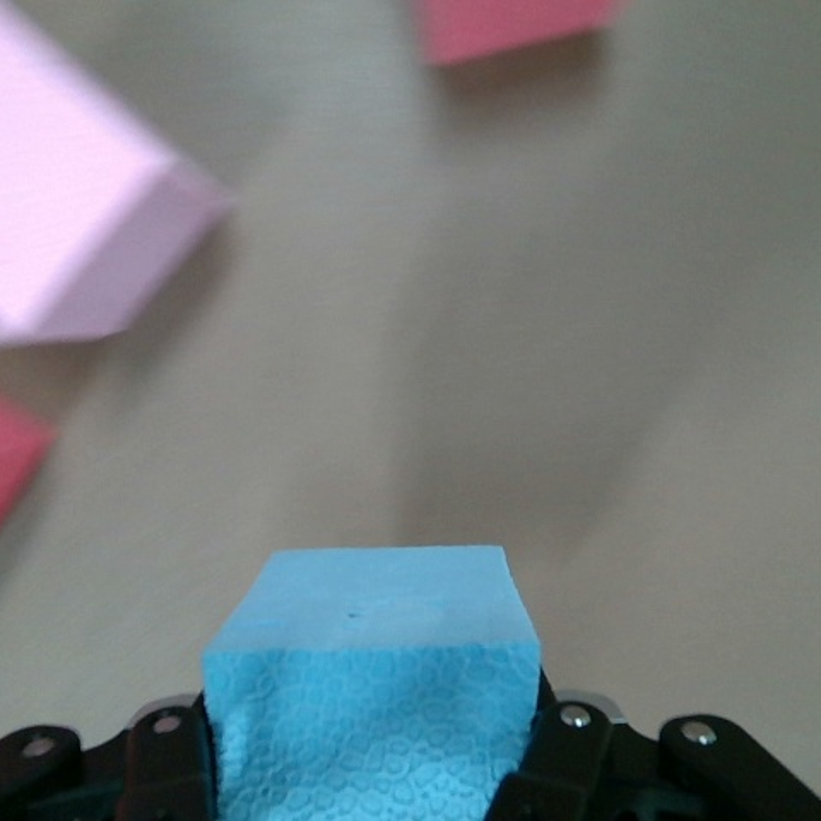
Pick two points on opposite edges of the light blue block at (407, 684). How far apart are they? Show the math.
Physical span: about 5.5 cm
Endpoints: (206, 684), (537, 684)
Span in pixels = 537 - 206 = 331 px
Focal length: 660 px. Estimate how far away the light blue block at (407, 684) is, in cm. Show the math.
Depth = focal length * physical span / span in pixels = 660 * 5.5 / 331 = 11.0 cm
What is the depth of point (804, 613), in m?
0.246
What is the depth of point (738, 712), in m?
0.251
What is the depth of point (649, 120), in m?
0.218
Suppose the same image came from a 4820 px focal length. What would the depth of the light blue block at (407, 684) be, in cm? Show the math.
Depth = focal length * physical span / span in pixels = 4820 * 5.5 / 331 = 80.1 cm
